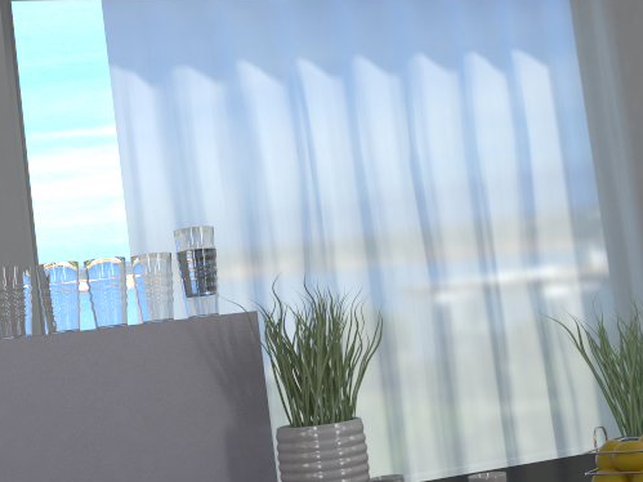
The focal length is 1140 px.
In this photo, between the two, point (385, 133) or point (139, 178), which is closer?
point (139, 178)

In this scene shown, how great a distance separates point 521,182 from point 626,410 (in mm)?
1182

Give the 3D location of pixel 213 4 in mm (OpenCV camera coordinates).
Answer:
(-484, -1058, 5123)

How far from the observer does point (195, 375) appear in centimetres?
194

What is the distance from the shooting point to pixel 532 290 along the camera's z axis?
5.43 metres

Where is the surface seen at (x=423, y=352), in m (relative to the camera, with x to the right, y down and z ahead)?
(0.47, 0.51, 5.24)

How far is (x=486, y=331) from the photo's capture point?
17.5 ft

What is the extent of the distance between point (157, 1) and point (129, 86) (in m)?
0.41

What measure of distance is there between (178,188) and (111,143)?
16.2 inches

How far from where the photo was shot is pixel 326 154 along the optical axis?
5.24 metres

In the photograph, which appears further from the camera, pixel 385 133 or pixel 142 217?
pixel 385 133

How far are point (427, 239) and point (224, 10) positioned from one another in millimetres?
1395

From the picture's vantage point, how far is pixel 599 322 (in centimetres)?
507

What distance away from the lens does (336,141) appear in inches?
206

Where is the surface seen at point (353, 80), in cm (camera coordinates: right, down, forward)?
(15, -75, 535)

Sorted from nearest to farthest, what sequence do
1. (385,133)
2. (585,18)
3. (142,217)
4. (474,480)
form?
(474,480)
(142,217)
(385,133)
(585,18)

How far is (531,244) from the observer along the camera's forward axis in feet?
18.0

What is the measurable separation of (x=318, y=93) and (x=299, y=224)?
0.63 metres

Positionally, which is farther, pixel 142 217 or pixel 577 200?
pixel 577 200

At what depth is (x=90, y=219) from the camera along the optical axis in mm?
5065

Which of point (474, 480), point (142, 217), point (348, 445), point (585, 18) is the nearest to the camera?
point (348, 445)

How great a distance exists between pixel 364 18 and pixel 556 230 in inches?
54.3

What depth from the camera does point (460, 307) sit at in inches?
211
